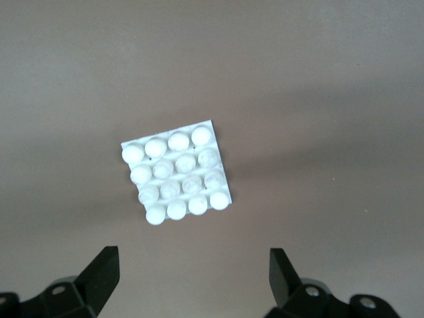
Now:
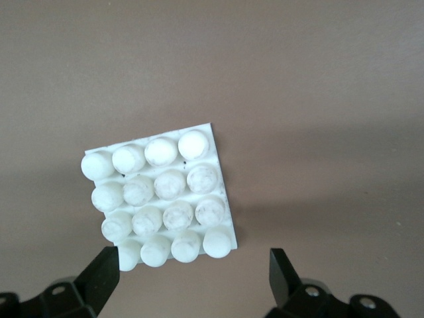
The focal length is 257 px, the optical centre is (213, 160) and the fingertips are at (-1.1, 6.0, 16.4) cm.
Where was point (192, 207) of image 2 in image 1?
[201, 177]
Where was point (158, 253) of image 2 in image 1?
[180, 210]
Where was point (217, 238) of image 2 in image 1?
[219, 196]
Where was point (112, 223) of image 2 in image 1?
[146, 193]
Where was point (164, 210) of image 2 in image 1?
[183, 180]
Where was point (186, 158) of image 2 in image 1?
[196, 145]
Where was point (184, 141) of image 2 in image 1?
[195, 134]
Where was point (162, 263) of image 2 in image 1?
[182, 216]
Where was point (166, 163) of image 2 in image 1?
[183, 149]
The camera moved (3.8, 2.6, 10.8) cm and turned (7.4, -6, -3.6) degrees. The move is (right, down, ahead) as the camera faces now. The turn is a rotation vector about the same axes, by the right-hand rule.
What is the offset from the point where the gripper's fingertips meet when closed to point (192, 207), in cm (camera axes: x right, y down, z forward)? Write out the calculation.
Match in image 1: (201, 177)
Lens distortion: small
With the camera's turn undone = (201, 177) rotated by (-7.4, 6, 3.6) degrees = (226, 211)
Disparity in x = 226 − 192 = 34 px
Pixels from centre = 226 − 213 = 13 px
Depth = (focal length × move right − pixels from centre × move ahead) ÷ disparity = (257 × 3.8 − 13 × 10.8) ÷ 34 = (976.6 − 140.4) ÷ 34 = 836.2 ÷ 34 = 24.6 cm
Right of the camera = (x − centre x) × depth ÷ focal length = (192 − 213) × 24.6 ÷ 257 = -2.0 cm
Down from the camera = (y − centre y) × depth ÷ focal length = (207 − 160) × 24.6 ÷ 257 = 4.5 cm
Offset = (right, down, depth) − fingertips = (-2.0, 4.5, 24.6) − (-1.1, 6.0, 16.4) = (-0.9, -1.5, 8.2) cm
Would closing now pinch that exact spot? no
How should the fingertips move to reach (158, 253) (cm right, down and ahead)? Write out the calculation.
Match in image 1: (180, 210)
Lens distortion: small
With the camera's turn undone = (180, 210) rotated by (-7.4, 6, 3.6) degrees = (202, 244)
Disparity in x = 202 − 158 = 44 px
Pixels from centre = 202 − 213 = -11 px
Depth = (focal length × move right − pixels from centre × move ahead) ÷ disparity = (257 × 3.8 − (-11) × 10.8) ÷ 44 = (976.6 − (-118.8)) ÷ 44 = 1095.4 ÷ 44 = 24.9 cm
Right of the camera = (x − centre x) × depth ÷ focal length = (158 − 213) × 24.9 ÷ 257 = -5.3 cm
Down from the camera = (y − centre y) × depth ÷ focal length = (253 − 160) × 24.9 ÷ 257 = 9.0 cm
Offset = (right, down, depth) − fingertips = (-5.3, 9.0, 24.9) − (-1.1, 6.0, 16.4) = (-4.2, 3.0, 8.5) cm
Would closing now pinch that exact spot? no
